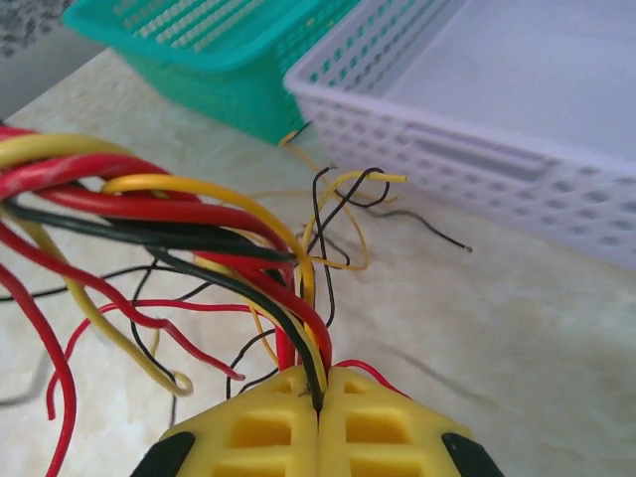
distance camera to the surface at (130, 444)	22.0 centimetres
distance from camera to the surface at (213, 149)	35.9 centimetres
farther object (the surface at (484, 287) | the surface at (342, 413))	the surface at (484, 287)
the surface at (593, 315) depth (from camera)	20.2 centimetres
